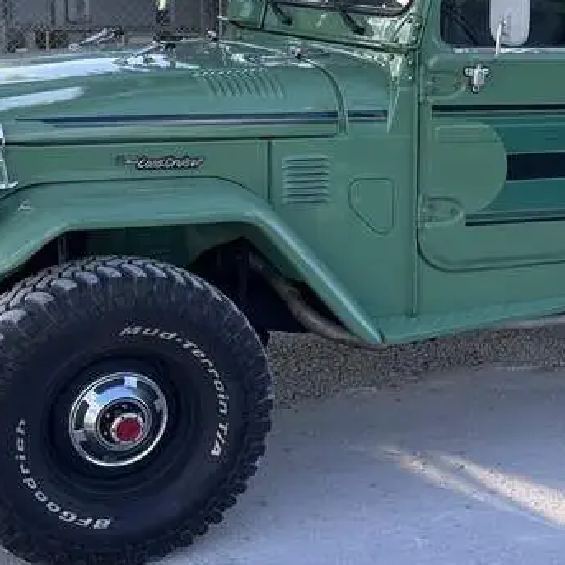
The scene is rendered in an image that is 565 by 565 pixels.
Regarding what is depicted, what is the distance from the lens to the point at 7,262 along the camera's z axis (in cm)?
326

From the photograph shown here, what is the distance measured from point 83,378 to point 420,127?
4.51 feet

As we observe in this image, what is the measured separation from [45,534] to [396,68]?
71.8 inches

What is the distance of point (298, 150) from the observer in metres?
3.81

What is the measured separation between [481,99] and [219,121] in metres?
0.93

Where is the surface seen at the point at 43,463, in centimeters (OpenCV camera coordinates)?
(-67, 51, 344)

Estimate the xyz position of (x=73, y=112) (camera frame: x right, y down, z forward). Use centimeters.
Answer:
(-61, -50, 353)

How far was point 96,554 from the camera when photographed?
3.52 m

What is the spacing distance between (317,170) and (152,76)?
0.60 m

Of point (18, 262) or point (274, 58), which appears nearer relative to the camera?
point (18, 262)

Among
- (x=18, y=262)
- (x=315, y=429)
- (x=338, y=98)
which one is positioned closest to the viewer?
(x=18, y=262)

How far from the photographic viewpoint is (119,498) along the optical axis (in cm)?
357

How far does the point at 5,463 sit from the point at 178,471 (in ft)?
1.75

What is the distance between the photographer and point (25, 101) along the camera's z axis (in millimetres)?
3525

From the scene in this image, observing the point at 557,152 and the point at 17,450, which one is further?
the point at 557,152

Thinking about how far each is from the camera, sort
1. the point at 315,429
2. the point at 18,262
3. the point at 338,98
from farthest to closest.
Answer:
the point at 315,429
the point at 338,98
the point at 18,262

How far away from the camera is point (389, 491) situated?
4188 millimetres

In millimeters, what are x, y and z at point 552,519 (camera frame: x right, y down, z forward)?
(885, 776, 3973)

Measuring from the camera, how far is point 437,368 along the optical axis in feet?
17.9

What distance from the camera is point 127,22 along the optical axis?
11472 mm

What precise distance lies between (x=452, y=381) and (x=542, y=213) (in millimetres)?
1286

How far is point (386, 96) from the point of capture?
390cm
